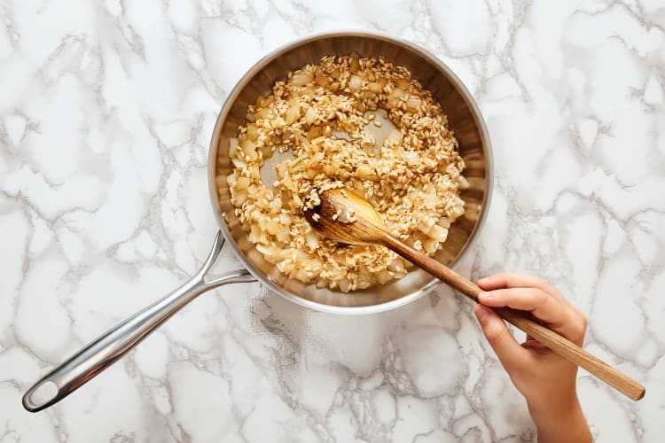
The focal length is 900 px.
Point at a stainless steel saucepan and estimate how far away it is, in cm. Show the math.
Location: (239, 241)
Opposite edges: (27, 408), (463, 85)
Size in the image = sqrt((463 - 27)^2 + (408 - 85)^2) = 543 px
Physical size ≈ 46.8 cm
Distance = focal length * physical size / size in the image = 900 * 46.8 / 543 = 77.6 cm
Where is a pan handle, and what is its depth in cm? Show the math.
Location: (124, 337)
Opposite edges: (25, 408), (245, 269)
Size in the image = sqrt((245 - 25)^2 + (408 - 269)^2) = 260 px
Physical size ≈ 20.9 cm
Distance = focal length * physical size / size in the image = 900 * 20.9 / 260 = 72.3 cm
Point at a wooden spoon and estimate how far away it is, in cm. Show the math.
Location: (371, 229)
Opposite edges: (320, 197), (642, 393)
Size in the image = sqrt((642 - 320)^2 + (393 - 197)^2) = 377 px
Physical size ≈ 31.4 cm
Distance = focal length * physical size / size in the image = 900 * 31.4 / 377 = 75.0 cm
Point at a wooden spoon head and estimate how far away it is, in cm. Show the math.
Location: (347, 218)
Opposite edges: (304, 211), (386, 233)
Size in the image = sqrt((386 - 304)^2 + (233 - 211)^2) = 85 px
Physical size ≈ 7.2 cm
Distance = focal length * physical size / size in the image = 900 * 7.2 / 85 = 76.2 cm
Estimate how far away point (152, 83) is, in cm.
81.4
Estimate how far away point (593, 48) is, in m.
0.830
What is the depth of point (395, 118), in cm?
81.0
